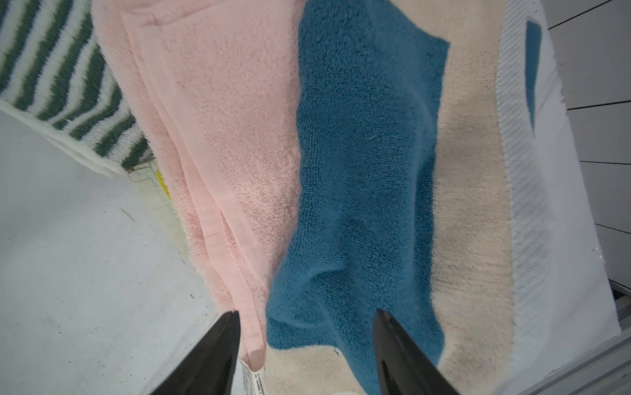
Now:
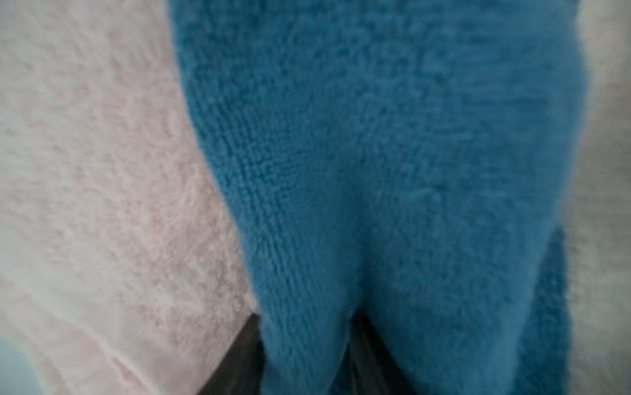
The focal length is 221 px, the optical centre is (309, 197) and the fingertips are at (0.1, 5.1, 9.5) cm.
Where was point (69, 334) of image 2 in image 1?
[212, 210]
